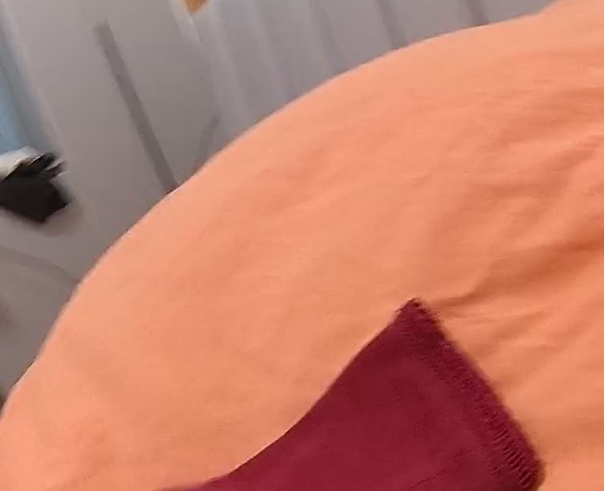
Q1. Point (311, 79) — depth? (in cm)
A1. 104.7 centimetres

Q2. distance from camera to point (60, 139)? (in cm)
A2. 163.7 centimetres

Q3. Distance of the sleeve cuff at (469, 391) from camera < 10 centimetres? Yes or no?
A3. no

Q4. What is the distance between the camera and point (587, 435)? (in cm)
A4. 12.8 centimetres

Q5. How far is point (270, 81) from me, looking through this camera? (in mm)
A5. 1147 millimetres

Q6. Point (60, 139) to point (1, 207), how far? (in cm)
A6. 26.7 centimetres

